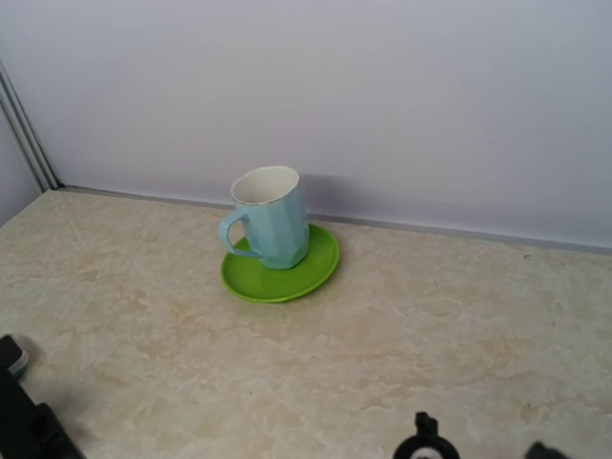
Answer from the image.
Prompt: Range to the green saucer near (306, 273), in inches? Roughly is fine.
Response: 23 inches

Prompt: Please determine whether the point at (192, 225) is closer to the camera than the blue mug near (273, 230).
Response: no

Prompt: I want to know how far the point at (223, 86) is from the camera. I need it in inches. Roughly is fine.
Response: 26 inches

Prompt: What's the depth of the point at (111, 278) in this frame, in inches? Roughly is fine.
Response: 26 inches

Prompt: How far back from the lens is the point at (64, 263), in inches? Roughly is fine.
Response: 28 inches

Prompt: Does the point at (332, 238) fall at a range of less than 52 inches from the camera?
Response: yes

